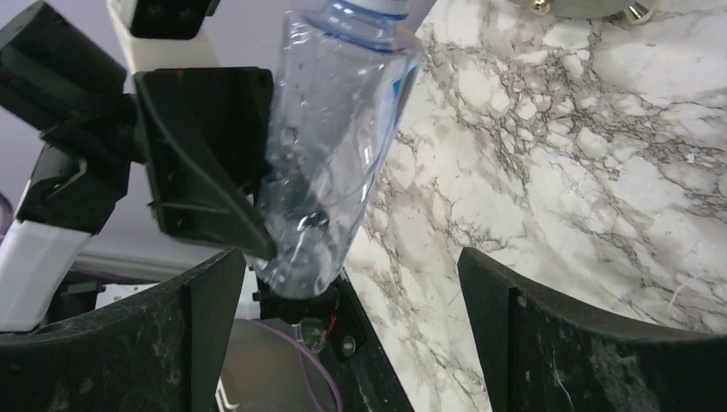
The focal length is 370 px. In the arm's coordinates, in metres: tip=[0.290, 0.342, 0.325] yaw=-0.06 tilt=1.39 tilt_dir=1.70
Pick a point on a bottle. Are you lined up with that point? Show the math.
Bottle: pixel (351, 56)
Where the gripper would land if lowered straight down: (594, 323)
Gap right in the picture ≈ 0.033 m (measured parallel to the ground, though from here the point appears left of the landing spot)
Gap up in the picture ≈ 0.060 m
Picture right, in the arm's axes = (cos(yaw), sin(yaw)) = (cos(-0.06), sin(-0.06)) = (0.998, -0.060)
Picture up, in the arm's axes = (-sin(yaw), cos(yaw)) = (0.060, 0.998)
Move = gap right × picture right + gap up × picture up = 0.033 × (0.998, -0.060) + 0.060 × (0.060, 0.998) = (0.037, 0.058) m
New position = tip + move = (0.290, 0.342) + (0.037, 0.058) = (0.327, 0.400) m
Length of the move = √(0.037² + 0.058²) = 0.069 m
Lined up (within 0.02 m)? 0.069 ≥ 0.02, so no
